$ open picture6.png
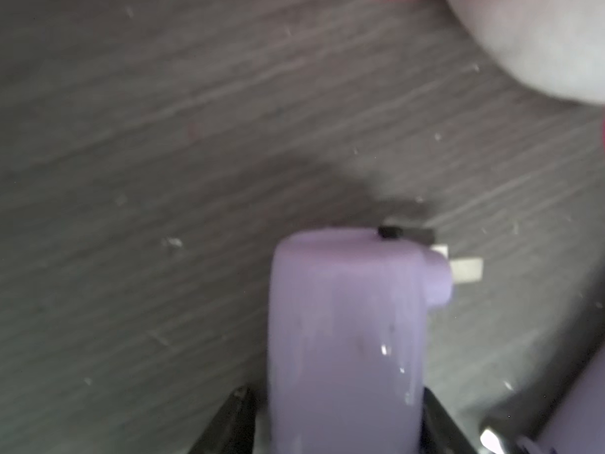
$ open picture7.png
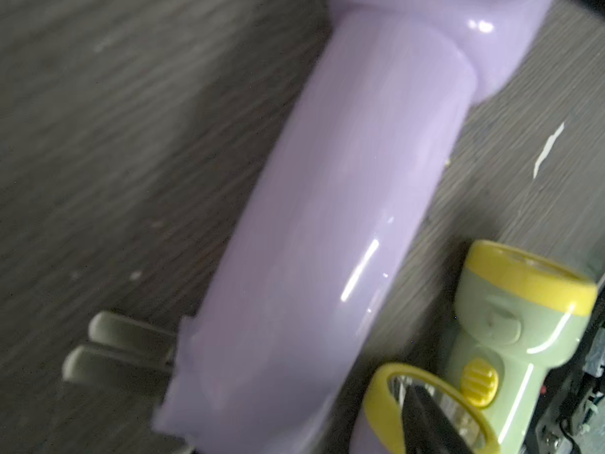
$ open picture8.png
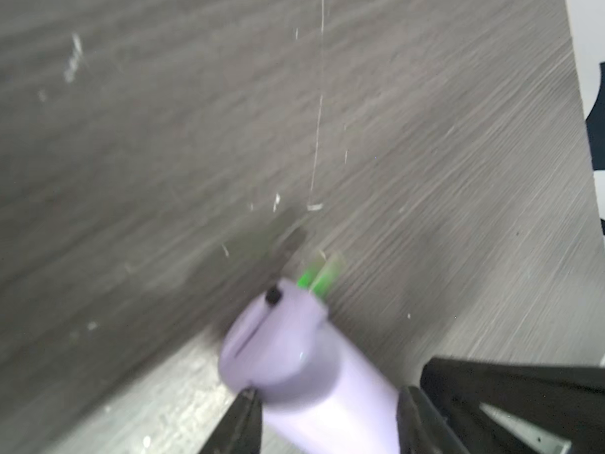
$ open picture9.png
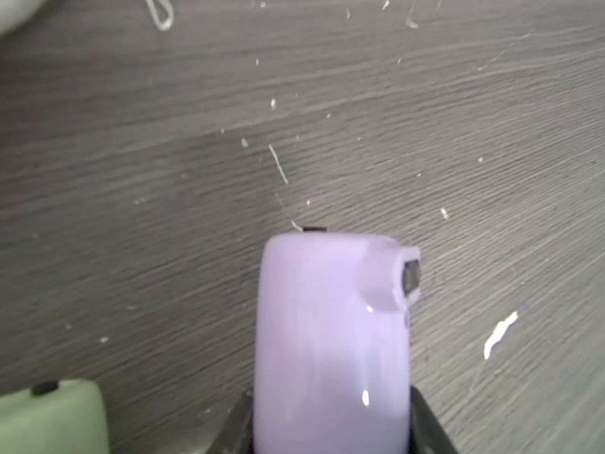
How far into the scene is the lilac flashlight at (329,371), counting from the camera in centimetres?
Depth: 6.8 cm.
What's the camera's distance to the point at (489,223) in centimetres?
About 18.5 cm.
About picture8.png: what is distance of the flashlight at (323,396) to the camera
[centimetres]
10.1 cm, roughly.
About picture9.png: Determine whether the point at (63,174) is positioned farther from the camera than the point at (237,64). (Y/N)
N
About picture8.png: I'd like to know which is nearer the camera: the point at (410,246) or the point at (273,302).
Pretty sure it's the point at (273,302).
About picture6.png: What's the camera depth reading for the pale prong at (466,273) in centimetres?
Looks like 10.1 cm.
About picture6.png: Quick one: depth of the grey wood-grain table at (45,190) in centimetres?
Depth: 7.8 cm.
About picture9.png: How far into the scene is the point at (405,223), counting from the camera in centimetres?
16.3 cm, roughly.
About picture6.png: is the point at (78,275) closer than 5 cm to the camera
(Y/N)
N
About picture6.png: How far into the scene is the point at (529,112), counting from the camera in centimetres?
Its depth is about 9.3 cm.
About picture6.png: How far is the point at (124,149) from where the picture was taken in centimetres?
The depth is 7.9 cm.
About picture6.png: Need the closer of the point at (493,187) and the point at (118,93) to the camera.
The point at (118,93) is nearer the lens.
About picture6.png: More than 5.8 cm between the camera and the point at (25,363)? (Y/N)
Y
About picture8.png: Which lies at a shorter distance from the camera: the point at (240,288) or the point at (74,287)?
Pretty sure it's the point at (74,287).
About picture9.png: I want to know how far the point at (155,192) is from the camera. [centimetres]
Roughly 12.4 cm.
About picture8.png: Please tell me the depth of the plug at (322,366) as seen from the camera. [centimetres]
Somewhere near 10.3 cm.
